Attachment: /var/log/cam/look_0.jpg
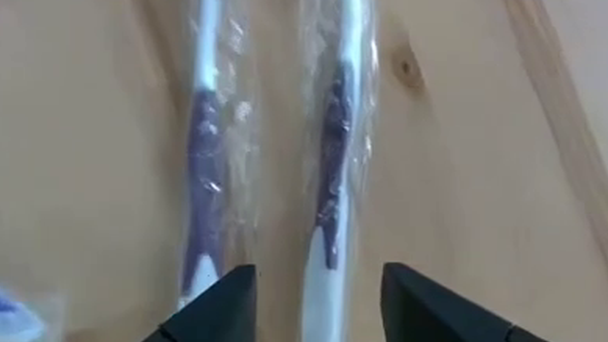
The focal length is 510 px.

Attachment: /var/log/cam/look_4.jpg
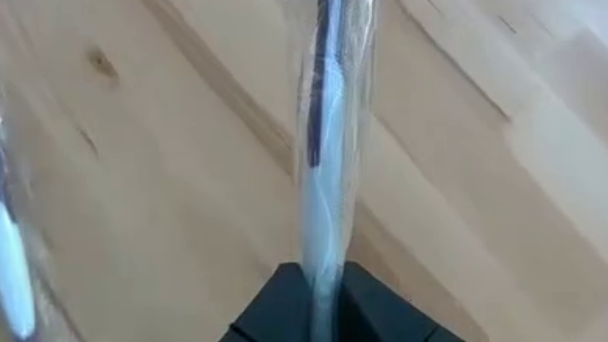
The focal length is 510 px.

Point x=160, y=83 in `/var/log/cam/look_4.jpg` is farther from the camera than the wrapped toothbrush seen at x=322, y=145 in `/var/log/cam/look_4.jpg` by 0.145 metres.
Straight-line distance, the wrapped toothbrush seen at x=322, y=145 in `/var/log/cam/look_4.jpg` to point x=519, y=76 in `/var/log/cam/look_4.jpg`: 0.206 metres.
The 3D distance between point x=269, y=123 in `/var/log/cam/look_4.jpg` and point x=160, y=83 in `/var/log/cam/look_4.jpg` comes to 0.058 metres.
